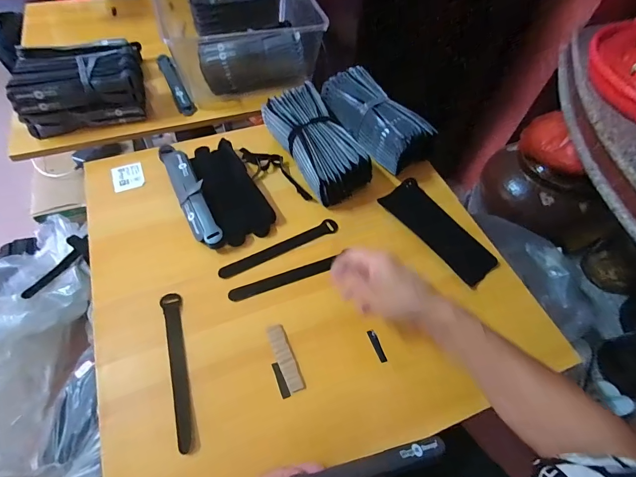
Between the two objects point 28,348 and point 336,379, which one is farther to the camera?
point 28,348

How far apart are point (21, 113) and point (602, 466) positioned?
0.88 m

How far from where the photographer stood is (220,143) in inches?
23.83

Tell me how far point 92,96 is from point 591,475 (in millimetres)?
815

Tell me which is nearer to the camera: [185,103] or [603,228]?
[185,103]

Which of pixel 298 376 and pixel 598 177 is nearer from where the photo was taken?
pixel 298 376

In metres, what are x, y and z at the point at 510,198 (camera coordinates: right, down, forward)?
(0.524, -0.108, 0.937)

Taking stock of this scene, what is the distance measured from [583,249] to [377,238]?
2.814 feet

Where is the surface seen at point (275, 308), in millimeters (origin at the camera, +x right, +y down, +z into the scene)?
(-60, 98, 467)

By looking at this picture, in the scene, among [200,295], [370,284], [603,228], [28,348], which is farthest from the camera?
[603,228]

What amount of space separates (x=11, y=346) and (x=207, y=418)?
2.076ft

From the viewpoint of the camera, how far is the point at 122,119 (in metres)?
0.64

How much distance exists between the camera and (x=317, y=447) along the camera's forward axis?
1.320 ft

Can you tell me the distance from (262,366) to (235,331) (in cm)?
5.8

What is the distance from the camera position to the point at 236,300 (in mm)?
464

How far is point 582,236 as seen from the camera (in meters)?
1.01

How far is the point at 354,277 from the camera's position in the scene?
1.189ft

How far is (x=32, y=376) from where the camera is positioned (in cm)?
76.5

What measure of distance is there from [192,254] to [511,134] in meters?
1.00

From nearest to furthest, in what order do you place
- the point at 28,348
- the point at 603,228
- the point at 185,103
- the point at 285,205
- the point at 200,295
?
1. the point at 200,295
2. the point at 285,205
3. the point at 185,103
4. the point at 28,348
5. the point at 603,228

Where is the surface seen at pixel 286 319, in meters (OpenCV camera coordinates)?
(-0.045, 0.114, 0.461)

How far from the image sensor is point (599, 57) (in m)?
0.65

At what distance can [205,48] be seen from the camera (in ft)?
2.16
